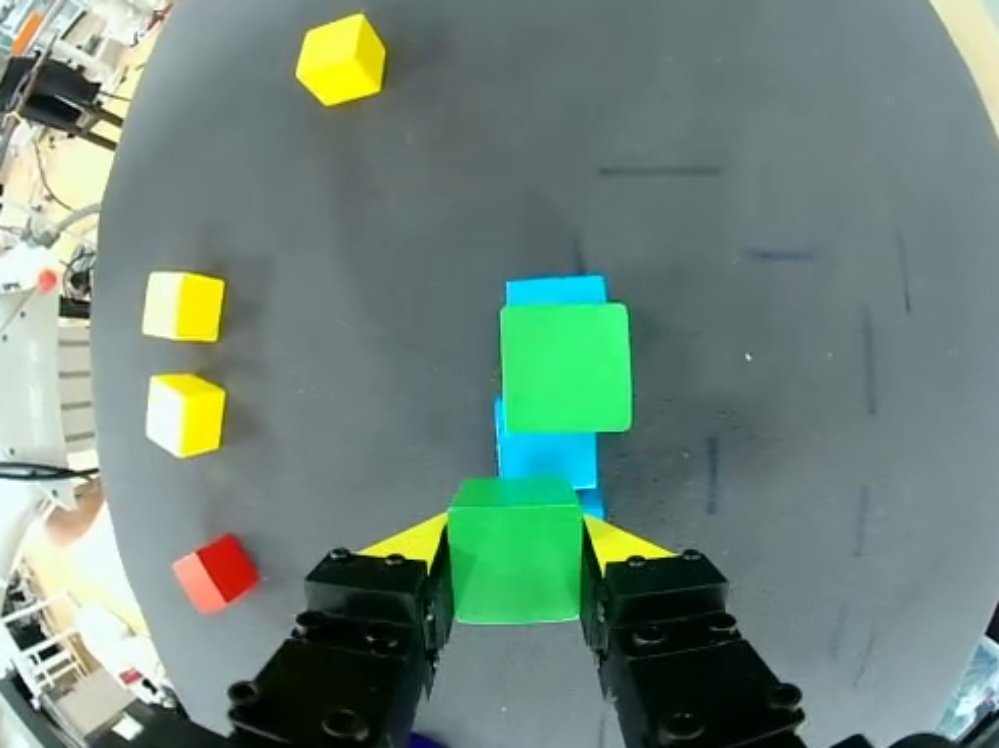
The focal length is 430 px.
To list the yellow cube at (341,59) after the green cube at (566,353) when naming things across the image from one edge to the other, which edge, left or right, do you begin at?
right
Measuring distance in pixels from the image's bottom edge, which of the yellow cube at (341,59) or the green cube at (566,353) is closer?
the green cube
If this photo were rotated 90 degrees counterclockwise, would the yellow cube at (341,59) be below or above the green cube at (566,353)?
below
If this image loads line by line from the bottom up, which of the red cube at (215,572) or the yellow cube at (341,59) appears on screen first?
the red cube
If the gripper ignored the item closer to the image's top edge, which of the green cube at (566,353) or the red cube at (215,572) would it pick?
the red cube
